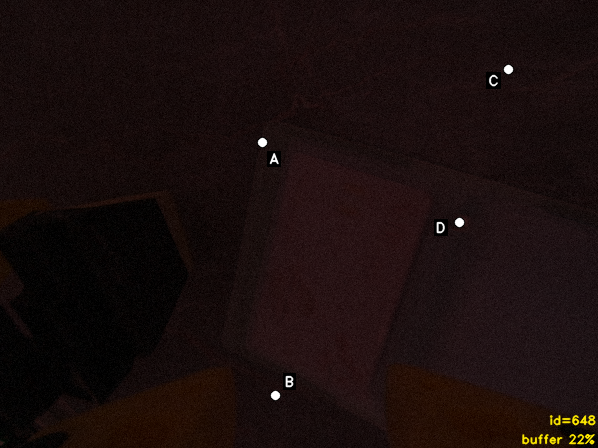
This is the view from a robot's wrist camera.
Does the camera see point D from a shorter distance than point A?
yes
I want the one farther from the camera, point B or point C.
point B
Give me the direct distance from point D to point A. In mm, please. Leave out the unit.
79
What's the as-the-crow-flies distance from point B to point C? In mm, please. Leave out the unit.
161
